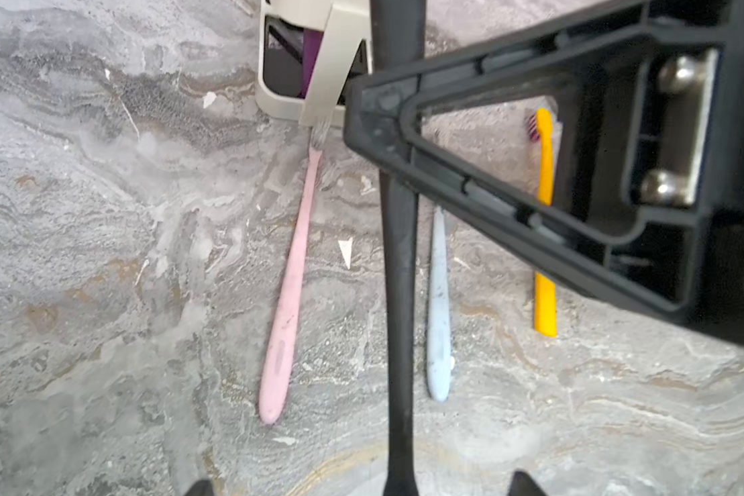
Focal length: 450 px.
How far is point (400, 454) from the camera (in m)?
0.111
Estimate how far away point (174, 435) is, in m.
0.231
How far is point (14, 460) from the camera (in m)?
0.209
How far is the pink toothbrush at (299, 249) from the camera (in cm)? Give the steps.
Real span ≈ 18.1 cm
Edges: (266, 424), (325, 119)
Span in pixels = √((325 - 266)² + (424 - 119)²) = 311 px
Depth = focal length · real span / span in pixels = 450 · 18.1 / 311 = 26.2 cm
